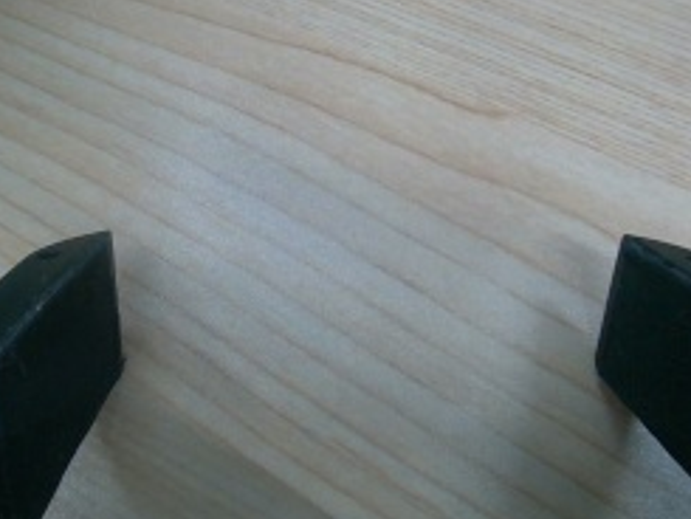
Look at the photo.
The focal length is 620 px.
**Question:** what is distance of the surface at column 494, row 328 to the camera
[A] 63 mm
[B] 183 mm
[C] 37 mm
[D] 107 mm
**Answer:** [D] 107 mm

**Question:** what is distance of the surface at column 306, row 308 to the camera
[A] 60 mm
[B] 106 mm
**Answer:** [B] 106 mm

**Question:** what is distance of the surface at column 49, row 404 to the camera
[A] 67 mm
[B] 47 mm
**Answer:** [A] 67 mm

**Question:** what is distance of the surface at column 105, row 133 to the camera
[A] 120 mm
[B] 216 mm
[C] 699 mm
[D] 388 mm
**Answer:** [A] 120 mm

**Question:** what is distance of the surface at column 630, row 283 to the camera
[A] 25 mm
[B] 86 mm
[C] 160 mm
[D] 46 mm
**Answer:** [B] 86 mm

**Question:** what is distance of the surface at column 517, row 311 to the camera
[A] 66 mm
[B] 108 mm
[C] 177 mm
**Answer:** [B] 108 mm

